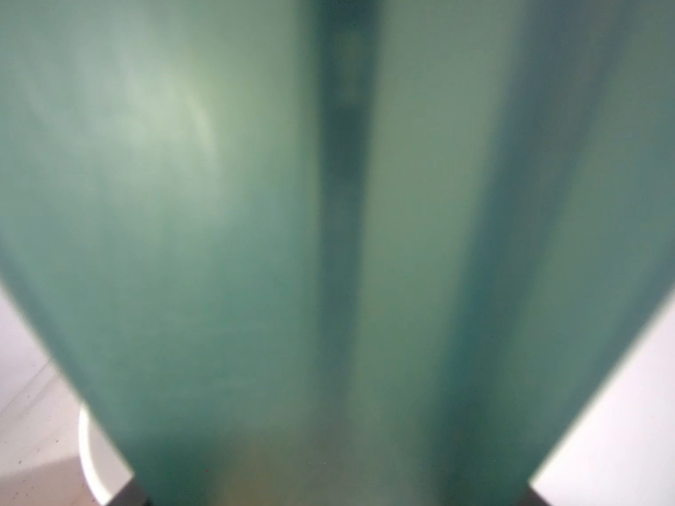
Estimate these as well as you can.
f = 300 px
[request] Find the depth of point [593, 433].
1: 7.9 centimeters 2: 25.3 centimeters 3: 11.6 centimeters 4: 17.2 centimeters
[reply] 4: 17.2 centimeters
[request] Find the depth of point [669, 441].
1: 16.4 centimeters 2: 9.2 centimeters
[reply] 1: 16.4 centimeters
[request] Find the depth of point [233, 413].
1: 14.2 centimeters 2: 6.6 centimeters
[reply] 2: 6.6 centimeters
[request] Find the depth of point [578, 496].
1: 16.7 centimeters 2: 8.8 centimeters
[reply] 1: 16.7 centimeters
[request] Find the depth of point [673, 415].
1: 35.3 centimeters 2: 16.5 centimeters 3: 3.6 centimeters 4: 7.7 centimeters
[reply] 2: 16.5 centimeters
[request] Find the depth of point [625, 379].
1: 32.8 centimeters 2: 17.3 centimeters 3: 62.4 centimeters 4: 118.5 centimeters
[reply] 2: 17.3 centimeters
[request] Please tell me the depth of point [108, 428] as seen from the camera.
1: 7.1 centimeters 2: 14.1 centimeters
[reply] 1: 7.1 centimeters
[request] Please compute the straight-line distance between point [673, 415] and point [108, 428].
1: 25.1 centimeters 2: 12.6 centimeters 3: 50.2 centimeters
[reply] 1: 25.1 centimeters
